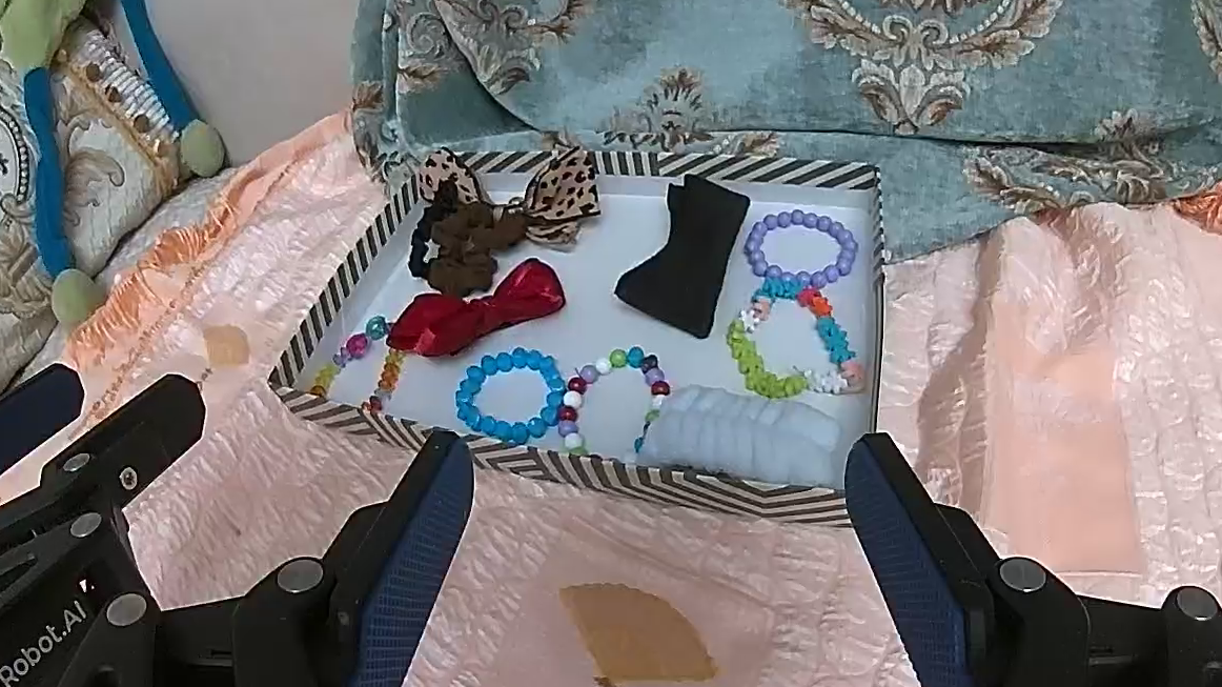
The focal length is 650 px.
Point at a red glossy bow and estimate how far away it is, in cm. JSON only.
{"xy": [435, 326], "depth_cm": 35.8}
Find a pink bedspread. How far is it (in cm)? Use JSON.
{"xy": [1143, 392], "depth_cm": 27.2}
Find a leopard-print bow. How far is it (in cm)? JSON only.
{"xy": [558, 202], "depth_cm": 43.2}
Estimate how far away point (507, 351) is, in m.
0.365
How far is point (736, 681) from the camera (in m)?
0.216
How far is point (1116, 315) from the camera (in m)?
0.296
